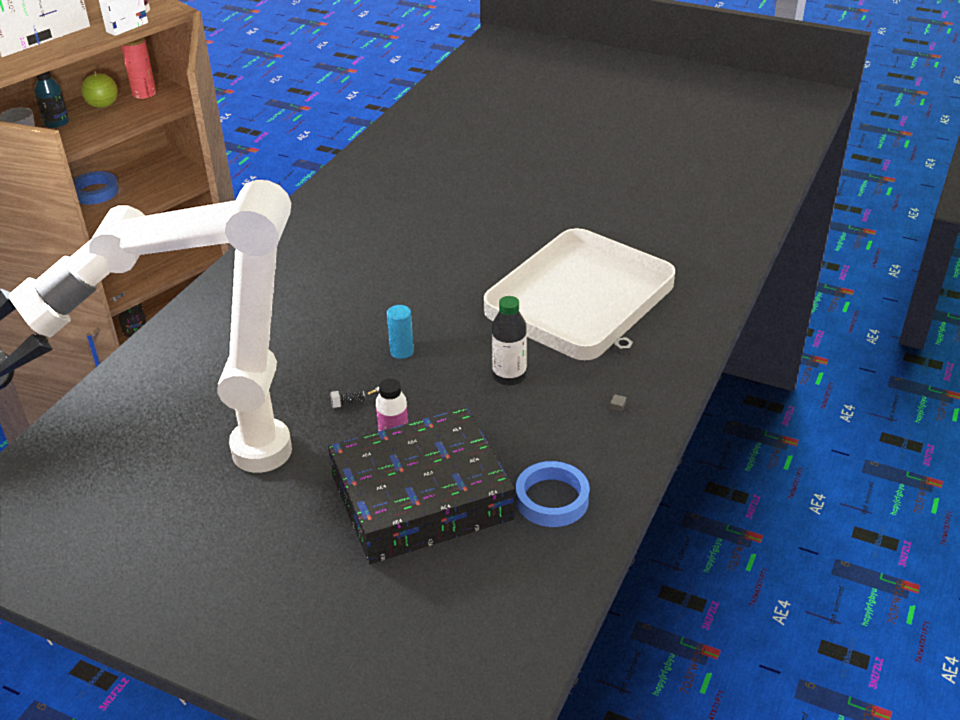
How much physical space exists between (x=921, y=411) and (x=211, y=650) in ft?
7.091

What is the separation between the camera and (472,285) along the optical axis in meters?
1.912

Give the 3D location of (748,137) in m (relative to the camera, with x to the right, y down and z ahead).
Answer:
(0.543, -0.450, 2.289)

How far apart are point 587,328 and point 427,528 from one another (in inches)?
20.11

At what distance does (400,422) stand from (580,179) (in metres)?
0.785

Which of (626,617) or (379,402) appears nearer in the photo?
(379,402)

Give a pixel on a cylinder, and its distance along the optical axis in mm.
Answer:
(400, 331), 1729 mm

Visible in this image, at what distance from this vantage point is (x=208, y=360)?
1.771 m

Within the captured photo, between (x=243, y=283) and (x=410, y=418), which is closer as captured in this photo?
(x=243, y=283)

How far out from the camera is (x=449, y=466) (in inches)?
58.93

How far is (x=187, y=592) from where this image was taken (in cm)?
141.8

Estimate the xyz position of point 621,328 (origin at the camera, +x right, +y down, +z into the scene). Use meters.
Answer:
(0.224, -0.050, 1.788)

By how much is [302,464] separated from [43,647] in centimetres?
115.8

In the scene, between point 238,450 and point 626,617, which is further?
point 626,617

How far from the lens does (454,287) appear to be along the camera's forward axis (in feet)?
6.263

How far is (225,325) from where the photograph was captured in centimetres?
183.9

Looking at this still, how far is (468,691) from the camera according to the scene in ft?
4.267

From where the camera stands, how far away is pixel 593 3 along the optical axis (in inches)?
102.00
